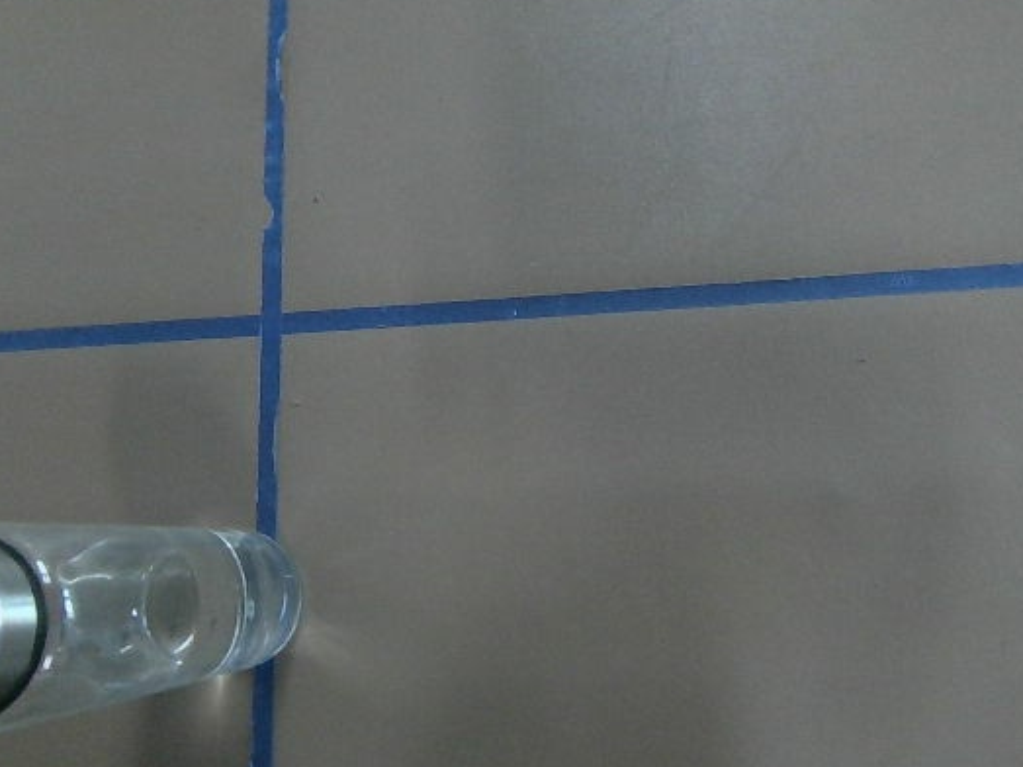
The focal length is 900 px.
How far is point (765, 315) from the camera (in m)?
0.393
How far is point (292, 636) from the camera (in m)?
0.397
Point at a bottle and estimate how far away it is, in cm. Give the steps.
Position in the image: (102, 615)
Opposite edges: (141, 527), (141, 693)
Size in the image = 693 − 527 = 166 px
Actual size ≈ 5.6 cm
Depth = focal length × actual size ÷ size in the image = 900 × 5.6 ÷ 166 = 30.4 cm
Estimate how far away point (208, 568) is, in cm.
33.5
